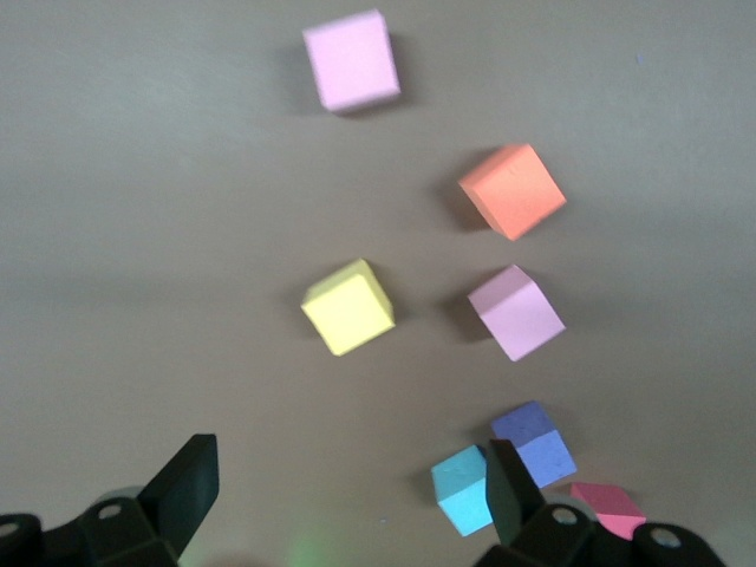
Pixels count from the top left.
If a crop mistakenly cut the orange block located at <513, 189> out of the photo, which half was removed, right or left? right
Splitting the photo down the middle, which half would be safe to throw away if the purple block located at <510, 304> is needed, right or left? left
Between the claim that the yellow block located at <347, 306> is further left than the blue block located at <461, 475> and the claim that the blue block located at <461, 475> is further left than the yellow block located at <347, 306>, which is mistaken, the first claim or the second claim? the second claim
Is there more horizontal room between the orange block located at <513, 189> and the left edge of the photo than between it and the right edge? yes
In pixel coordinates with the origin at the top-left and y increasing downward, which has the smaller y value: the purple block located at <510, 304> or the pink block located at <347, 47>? the pink block
